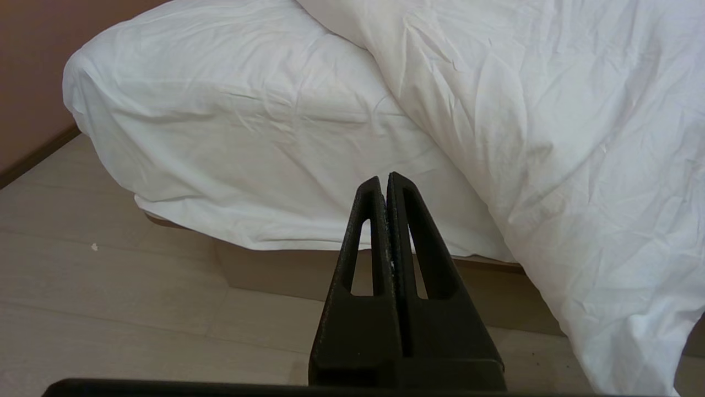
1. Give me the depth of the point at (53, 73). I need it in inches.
49.6 in
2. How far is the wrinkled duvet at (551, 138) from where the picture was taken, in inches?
13.6 in
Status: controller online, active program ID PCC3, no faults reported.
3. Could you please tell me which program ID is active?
PCC3
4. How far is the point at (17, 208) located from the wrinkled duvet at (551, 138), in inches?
54.9 in
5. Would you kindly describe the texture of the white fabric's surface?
Wrinkled and creased
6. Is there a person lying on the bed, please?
No, nobody is visible.
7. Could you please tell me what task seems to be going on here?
The gripper seems to be approaching a bed, perhaps to straighten the bedding.
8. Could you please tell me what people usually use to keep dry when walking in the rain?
An umbrella or raincoat
